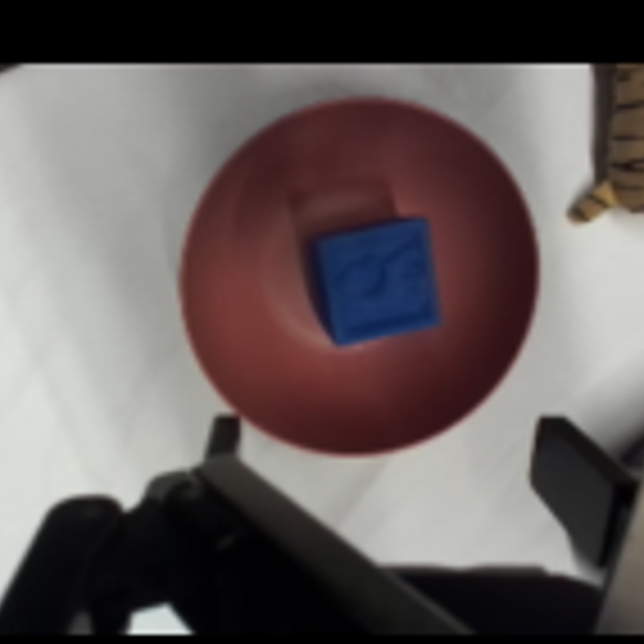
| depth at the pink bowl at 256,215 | 12.1 inches |
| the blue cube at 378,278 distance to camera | 11.0 inches |
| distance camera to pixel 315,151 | 11.7 inches |
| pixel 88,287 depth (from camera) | 12.3 inches |
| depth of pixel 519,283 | 11.4 inches |
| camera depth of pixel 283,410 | 11.7 inches |
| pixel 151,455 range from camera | 13.2 inches |
